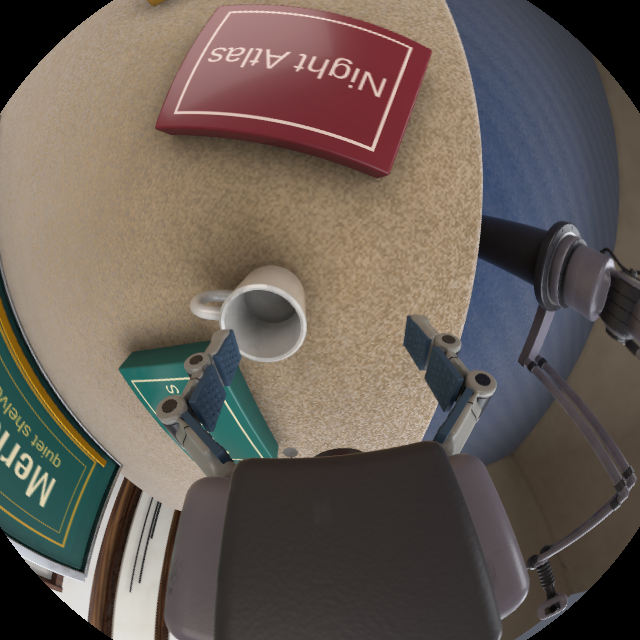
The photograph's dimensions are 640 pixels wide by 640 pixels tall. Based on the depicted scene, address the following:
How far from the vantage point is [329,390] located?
28.1cm

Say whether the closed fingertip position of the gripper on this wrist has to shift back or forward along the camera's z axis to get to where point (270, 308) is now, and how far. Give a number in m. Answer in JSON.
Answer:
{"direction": "forward", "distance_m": 0.077}

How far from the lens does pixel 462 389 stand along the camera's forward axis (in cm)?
8.6

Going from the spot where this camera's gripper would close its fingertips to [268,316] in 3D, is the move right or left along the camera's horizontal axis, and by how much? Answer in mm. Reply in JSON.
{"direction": "left", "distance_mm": 51}

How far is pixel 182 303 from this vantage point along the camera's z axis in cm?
21.5

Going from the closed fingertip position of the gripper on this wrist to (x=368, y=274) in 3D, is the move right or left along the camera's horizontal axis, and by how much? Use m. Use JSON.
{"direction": "right", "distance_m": 0.045}

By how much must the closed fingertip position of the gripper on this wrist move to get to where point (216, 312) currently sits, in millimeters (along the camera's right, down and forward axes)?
(-80, -16, 24)

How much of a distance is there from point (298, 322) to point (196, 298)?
0.295 ft

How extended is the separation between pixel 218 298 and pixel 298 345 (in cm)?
8.7

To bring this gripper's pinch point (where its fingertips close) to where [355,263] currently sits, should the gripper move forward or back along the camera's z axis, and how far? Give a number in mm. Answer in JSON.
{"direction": "forward", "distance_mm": 66}

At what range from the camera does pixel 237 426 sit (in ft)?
0.83

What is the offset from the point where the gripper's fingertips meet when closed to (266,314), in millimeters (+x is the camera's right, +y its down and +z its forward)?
(-53, -16, 80)

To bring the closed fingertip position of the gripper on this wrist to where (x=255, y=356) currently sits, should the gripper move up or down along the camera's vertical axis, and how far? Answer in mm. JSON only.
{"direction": "down", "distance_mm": 19}

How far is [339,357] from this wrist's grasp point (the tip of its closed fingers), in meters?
0.12

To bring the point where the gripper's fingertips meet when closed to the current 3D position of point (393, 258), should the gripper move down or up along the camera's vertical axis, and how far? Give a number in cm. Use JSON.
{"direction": "up", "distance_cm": 6.9}

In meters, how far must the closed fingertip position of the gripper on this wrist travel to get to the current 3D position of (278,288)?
0.04

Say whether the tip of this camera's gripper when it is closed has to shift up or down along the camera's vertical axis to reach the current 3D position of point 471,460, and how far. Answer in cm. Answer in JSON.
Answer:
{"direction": "down", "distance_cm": 2.3}

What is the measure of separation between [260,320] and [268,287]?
80mm

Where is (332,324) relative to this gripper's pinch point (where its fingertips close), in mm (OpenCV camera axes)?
(12, -6, 96)

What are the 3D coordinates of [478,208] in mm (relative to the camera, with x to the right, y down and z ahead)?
(165, -116, 180)
